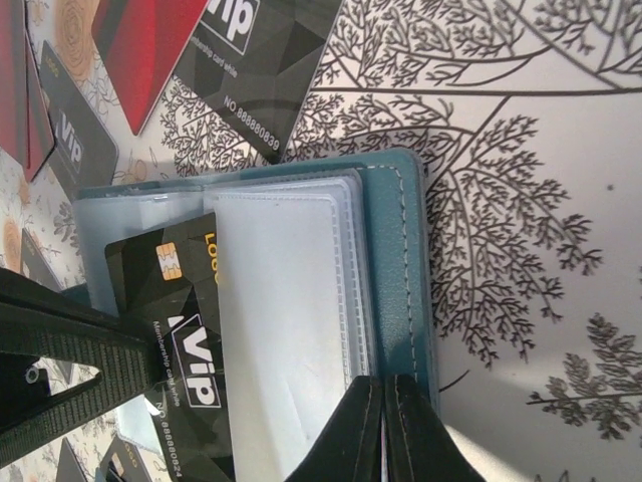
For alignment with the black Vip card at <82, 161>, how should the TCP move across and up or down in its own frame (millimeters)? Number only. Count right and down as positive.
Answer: -140, -23
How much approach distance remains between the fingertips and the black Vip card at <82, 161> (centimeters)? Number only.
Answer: 11.4
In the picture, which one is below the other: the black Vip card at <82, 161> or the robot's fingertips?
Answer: the robot's fingertips
